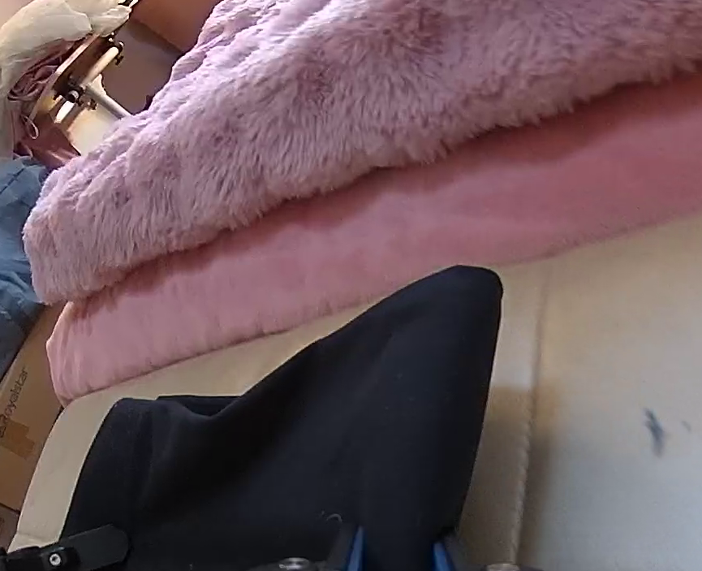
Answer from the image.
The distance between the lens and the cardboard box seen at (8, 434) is 45 in.
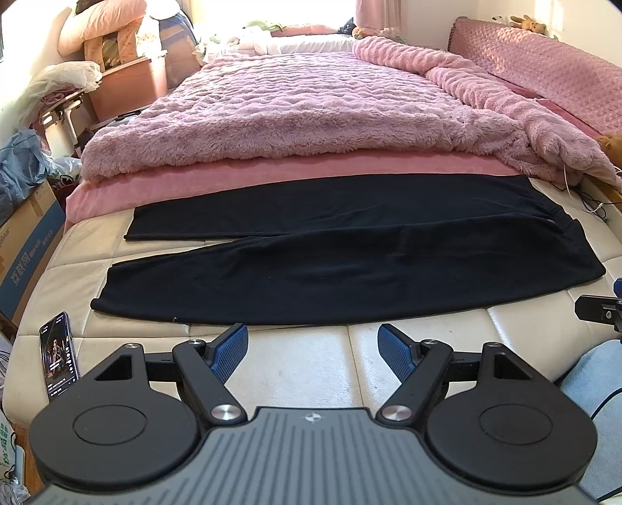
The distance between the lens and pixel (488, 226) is 17 in.
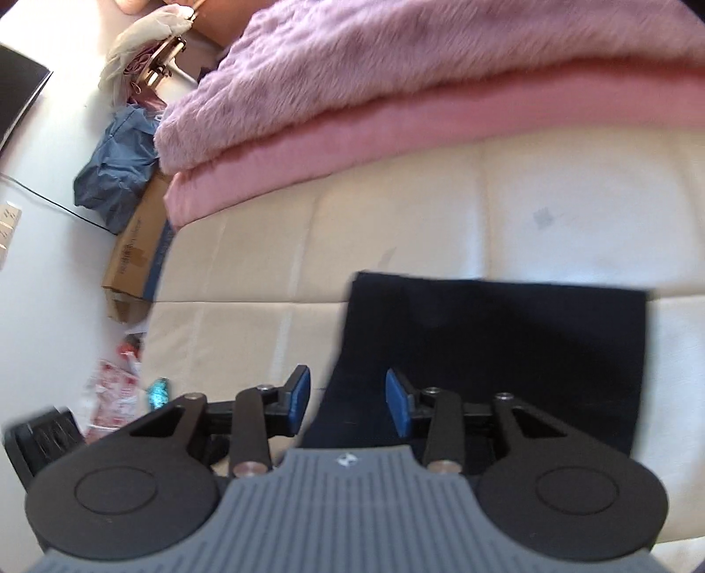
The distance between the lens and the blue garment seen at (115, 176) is 37 in.
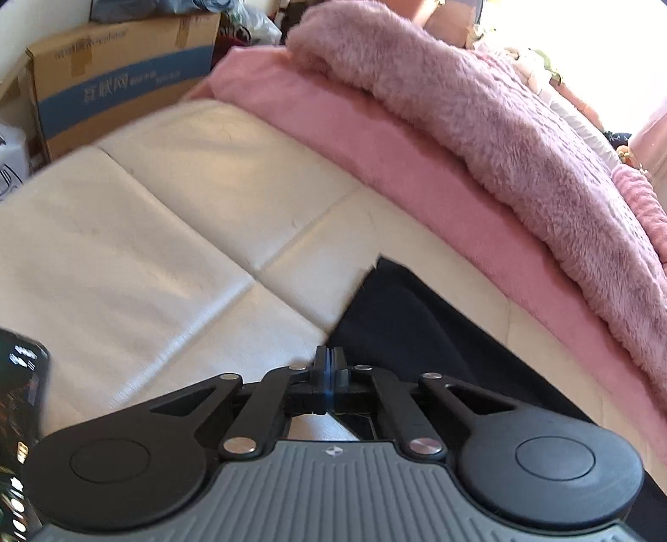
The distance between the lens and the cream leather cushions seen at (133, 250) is 8 in.
